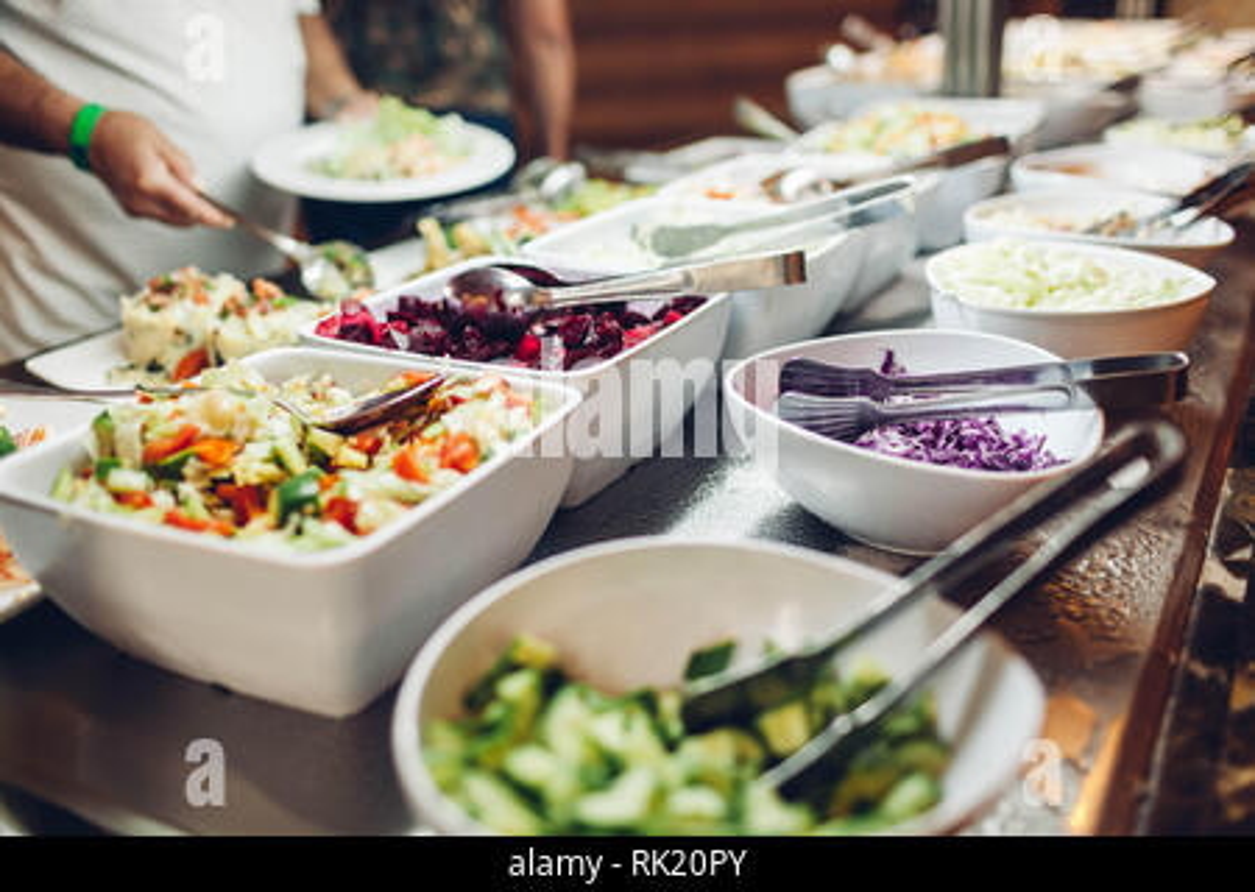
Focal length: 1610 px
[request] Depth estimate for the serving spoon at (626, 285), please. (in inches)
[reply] Roughly 37 in.
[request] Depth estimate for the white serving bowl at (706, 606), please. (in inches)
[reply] Roughly 28 in.
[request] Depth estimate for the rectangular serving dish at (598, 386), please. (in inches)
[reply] Roughly 34 in.
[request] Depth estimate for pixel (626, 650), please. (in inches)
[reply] Roughly 28 in.
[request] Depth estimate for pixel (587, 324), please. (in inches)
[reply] Roughly 37 in.
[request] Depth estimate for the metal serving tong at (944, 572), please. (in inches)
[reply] Roughly 26 in.
